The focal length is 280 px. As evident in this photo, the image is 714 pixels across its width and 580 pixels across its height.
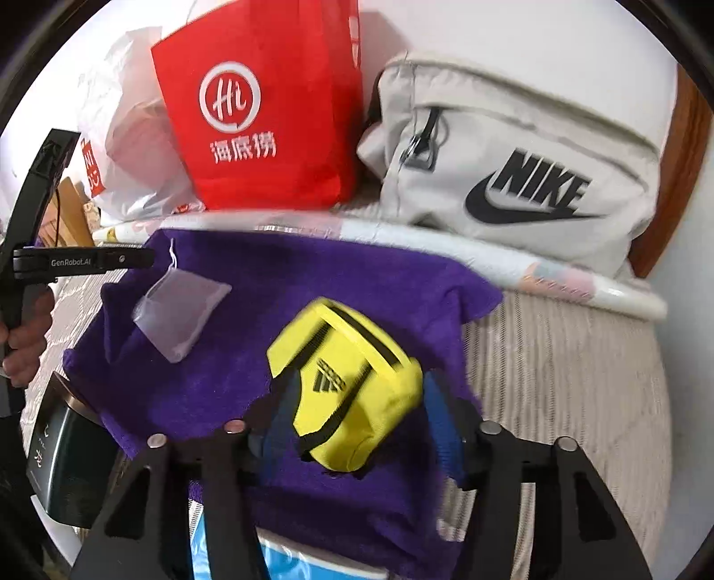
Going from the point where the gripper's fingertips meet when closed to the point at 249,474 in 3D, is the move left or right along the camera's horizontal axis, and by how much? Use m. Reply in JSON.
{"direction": "left", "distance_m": 0.033}

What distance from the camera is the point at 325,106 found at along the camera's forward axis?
211mm

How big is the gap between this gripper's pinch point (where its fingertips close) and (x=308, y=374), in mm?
41

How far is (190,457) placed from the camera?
0.06 metres

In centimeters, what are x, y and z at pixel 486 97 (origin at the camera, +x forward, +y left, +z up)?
(16.9, -10.6, 17.8)

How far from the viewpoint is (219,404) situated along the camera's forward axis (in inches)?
6.65

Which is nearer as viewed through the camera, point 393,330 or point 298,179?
point 393,330

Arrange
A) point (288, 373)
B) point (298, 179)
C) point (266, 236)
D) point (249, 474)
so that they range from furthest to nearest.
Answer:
point (298, 179)
point (266, 236)
point (288, 373)
point (249, 474)

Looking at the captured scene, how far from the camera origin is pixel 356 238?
22.5 cm

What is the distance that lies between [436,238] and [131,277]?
0.31 m

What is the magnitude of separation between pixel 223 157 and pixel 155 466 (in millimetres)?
329

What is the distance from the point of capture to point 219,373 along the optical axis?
18.5 cm

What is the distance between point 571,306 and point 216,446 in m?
0.30

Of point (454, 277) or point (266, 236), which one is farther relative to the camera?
point (266, 236)

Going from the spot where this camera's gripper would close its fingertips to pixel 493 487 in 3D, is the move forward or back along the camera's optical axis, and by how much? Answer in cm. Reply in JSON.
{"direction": "back", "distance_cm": 7.7}

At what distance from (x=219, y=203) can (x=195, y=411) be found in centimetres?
28.4

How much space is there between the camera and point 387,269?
210 millimetres

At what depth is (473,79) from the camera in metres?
0.17

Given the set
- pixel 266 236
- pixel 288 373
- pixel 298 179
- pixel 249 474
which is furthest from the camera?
pixel 298 179

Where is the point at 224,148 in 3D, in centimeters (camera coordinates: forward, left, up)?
(25.7, 16.3, 18.3)

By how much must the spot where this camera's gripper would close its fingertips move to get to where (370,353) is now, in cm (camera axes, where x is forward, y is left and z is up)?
(1.2, -0.3, 1.1)

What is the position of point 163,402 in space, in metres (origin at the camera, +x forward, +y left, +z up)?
(0.167, 0.160, -0.079)

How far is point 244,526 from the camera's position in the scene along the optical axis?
0.135 feet

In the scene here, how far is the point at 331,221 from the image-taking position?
0.792 ft

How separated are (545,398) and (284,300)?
227 mm

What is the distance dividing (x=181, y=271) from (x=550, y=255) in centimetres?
37.3

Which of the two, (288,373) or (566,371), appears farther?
(566,371)
